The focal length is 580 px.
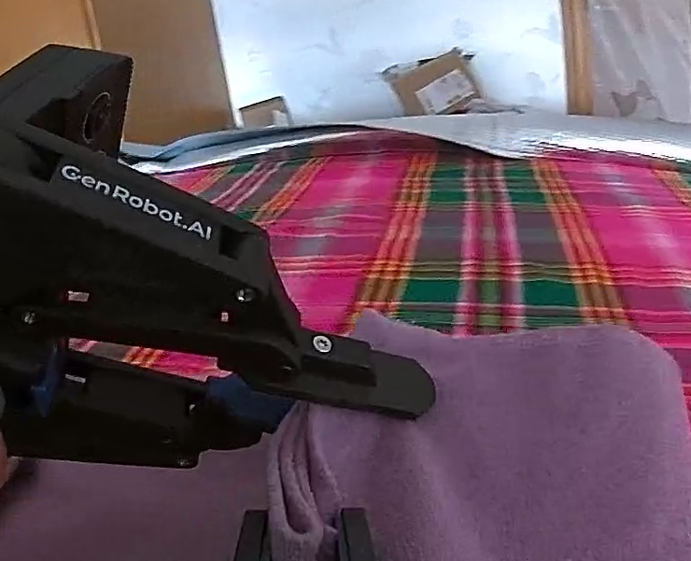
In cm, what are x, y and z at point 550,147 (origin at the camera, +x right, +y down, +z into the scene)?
(23.5, -15.9, 62.1)

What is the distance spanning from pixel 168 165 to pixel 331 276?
50.2 centimetres

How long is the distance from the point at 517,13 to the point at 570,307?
125.5 cm

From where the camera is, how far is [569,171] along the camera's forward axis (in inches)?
23.21

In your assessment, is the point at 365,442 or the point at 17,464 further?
the point at 17,464

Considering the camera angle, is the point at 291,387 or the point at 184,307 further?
the point at 291,387

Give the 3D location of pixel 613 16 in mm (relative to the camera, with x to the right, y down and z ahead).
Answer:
(799, -816, 1454)

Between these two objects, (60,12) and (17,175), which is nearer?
(17,175)

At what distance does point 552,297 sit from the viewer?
341mm

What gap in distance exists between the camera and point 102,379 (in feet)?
0.503

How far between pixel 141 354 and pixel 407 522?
0.246 metres

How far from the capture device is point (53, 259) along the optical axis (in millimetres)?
99

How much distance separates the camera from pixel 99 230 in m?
0.097

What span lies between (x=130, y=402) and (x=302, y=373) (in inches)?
2.10

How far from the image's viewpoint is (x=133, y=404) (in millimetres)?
154

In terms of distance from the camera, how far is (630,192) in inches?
20.34

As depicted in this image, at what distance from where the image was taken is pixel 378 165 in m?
0.660
